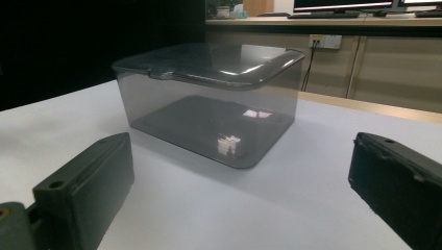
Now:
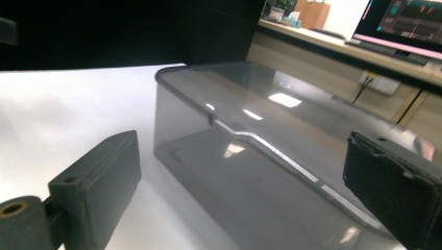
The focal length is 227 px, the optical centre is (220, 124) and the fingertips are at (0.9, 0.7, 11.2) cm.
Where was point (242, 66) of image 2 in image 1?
[182, 46]
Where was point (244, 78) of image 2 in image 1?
[183, 49]
